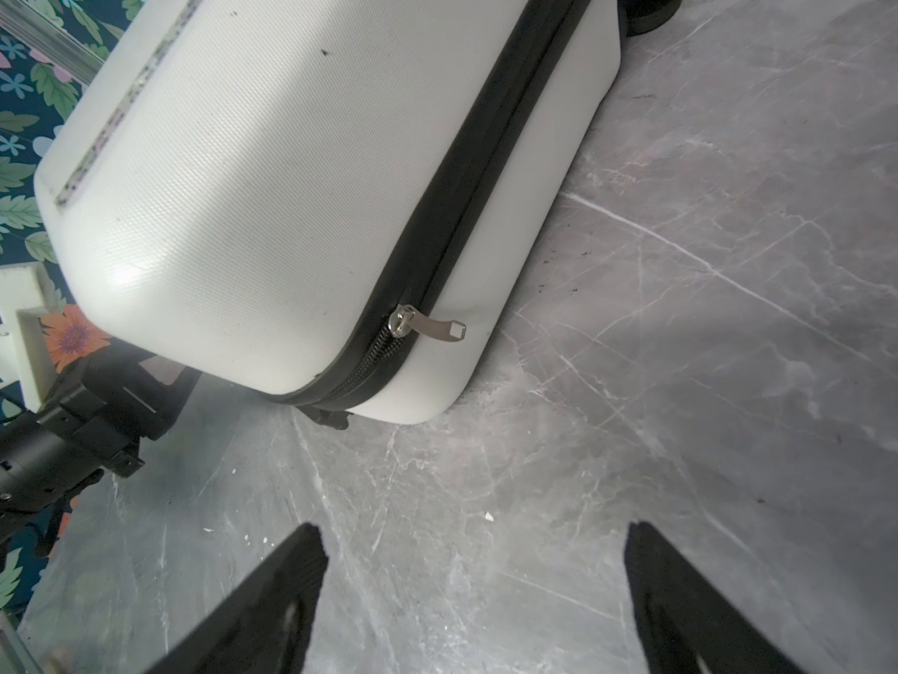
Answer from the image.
Query: Using the camera's axis convention (x right, y down, z forward), give the vector in millimetres that goes from the gripper's fingertips to the metal zip slider.
Result: -27, -53, 76
